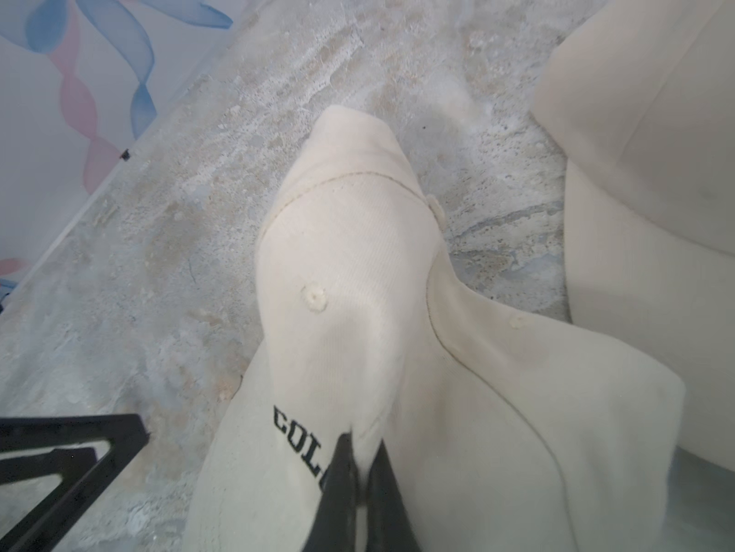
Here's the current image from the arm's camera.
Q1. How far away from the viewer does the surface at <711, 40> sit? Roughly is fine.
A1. 11 cm

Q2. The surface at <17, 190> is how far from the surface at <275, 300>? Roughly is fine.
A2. 34 cm

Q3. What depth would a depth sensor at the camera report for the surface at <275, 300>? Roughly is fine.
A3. 10 cm

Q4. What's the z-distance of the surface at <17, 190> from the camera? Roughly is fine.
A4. 27 cm

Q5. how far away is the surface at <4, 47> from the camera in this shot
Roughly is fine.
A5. 22 cm

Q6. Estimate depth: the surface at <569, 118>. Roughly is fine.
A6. 16 cm

